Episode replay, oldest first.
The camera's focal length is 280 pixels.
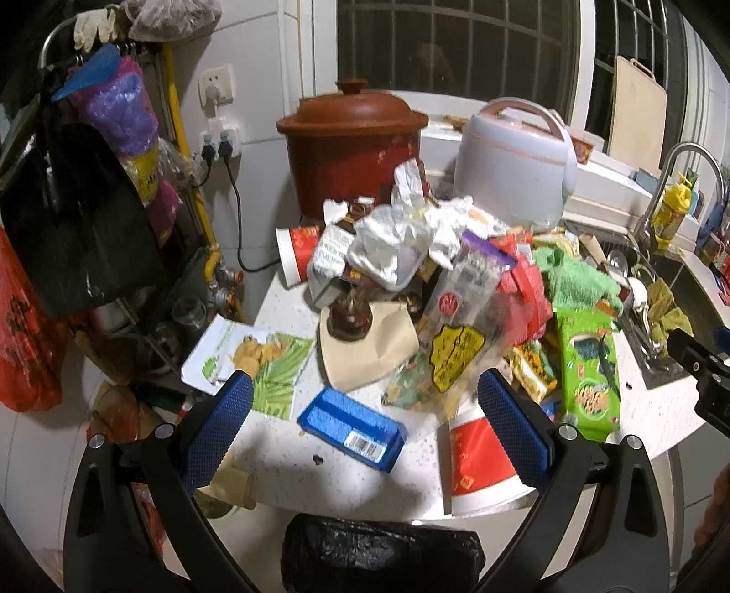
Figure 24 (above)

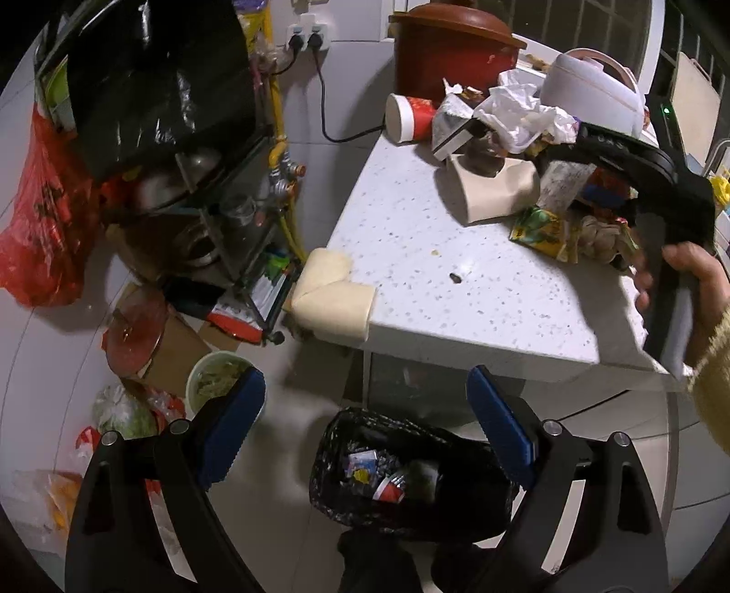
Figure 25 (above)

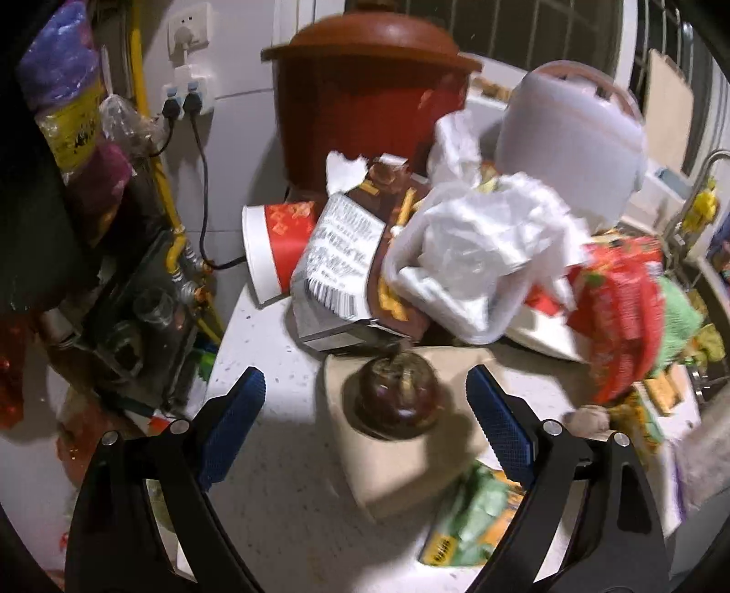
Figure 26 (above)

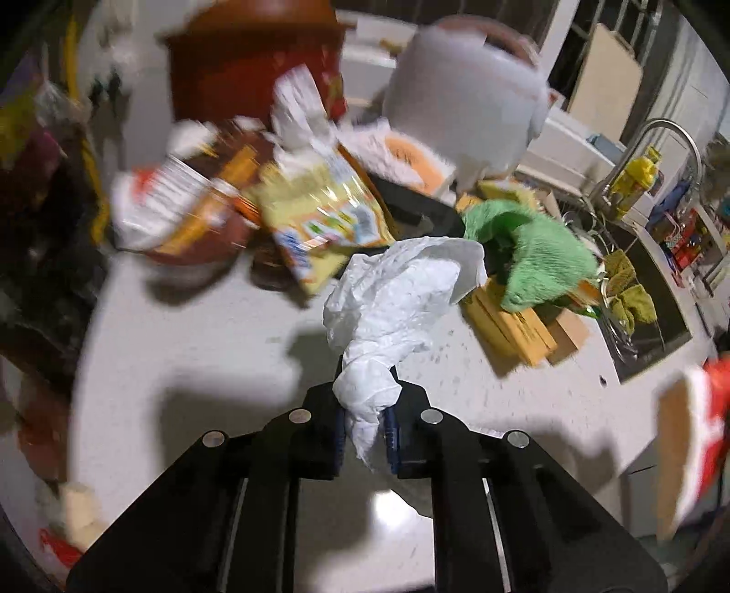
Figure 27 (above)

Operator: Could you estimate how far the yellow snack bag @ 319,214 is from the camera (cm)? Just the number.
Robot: 17.5
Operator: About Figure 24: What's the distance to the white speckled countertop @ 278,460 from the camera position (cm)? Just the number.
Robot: 20.5
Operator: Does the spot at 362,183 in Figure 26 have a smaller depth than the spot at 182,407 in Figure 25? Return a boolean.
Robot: True
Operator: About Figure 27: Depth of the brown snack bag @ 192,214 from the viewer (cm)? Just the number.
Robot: 15.8
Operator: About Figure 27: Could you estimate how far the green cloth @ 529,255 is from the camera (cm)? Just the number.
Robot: 18.5
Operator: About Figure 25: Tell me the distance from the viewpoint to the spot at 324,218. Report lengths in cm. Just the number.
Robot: 90.7
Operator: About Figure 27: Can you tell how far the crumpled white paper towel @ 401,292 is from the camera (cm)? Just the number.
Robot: 10.9
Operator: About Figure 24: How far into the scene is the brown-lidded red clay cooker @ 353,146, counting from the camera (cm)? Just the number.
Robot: 32.0
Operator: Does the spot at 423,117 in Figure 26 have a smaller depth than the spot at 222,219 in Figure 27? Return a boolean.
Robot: False
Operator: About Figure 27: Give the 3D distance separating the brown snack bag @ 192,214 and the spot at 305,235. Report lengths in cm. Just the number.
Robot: 8.3
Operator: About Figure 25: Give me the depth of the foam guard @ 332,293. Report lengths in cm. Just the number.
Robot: 18.8
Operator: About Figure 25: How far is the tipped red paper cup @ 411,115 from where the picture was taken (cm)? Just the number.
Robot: 29.5
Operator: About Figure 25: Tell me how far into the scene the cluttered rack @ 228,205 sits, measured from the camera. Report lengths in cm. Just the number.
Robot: 79.7
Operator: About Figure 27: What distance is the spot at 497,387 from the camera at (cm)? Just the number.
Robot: 19.0
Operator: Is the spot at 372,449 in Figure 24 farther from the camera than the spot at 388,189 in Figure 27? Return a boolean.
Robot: False
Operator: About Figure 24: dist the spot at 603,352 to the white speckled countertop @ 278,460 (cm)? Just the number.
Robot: 32.7
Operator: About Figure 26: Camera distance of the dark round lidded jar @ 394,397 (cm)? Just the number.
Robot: 10.5
